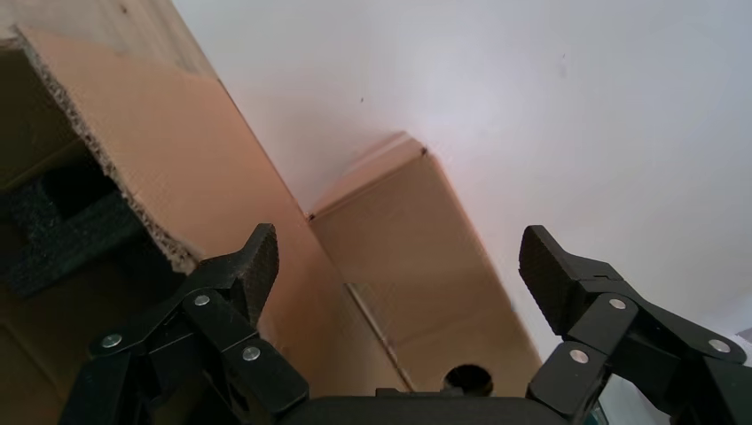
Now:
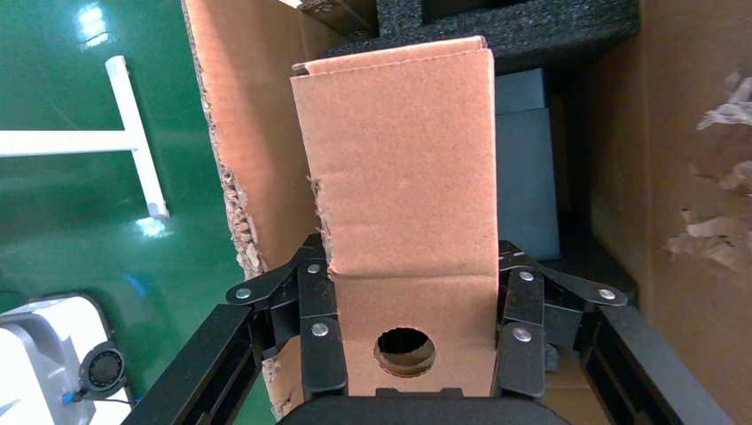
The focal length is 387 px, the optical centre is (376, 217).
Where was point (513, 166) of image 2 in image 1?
hidden
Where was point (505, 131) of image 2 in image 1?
hidden
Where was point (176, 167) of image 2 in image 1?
out of view
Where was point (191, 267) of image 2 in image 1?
out of view
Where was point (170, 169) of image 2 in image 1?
out of view
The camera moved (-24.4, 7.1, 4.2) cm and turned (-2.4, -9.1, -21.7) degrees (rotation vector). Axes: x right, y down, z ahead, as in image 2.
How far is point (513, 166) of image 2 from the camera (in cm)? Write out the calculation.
Match in image 1: hidden, so can't triangulate
Depth by eye ~ 41.9 cm
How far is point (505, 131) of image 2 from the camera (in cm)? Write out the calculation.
Match in image 1: hidden, so can't triangulate
Depth by eye ~ 41.1 cm
